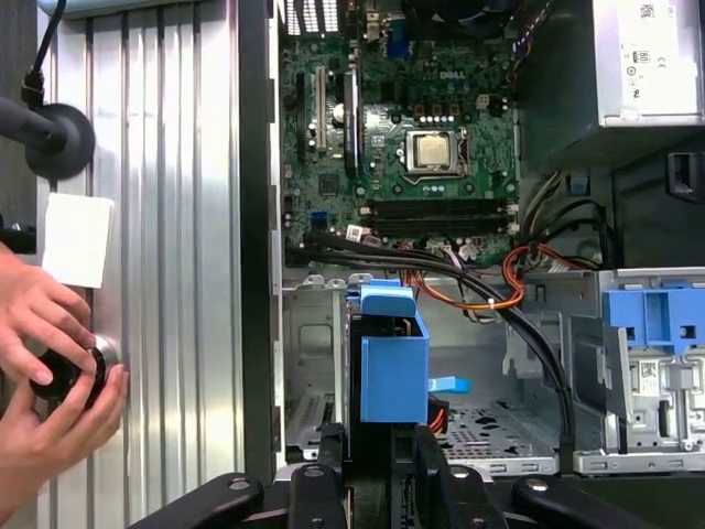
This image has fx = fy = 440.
distance from camera to the surface at <120, 181>? Approx. 18.5in
How much larger is the depth of the surface at <18, 39> than that of the surface at <176, 355>? Approx. 36.5in
Would you say the surface at <273, 391> lies more than 7.2in from where the camera is? True or false? True
How far is the surface at <316, 434> from where the picture was taken? Approx. 13.0in
The surface at <577, 367> is how far from the camera? Approx. 13.4in
5in — is the surface at <671, 496> closer than that to the camera? True or false? False
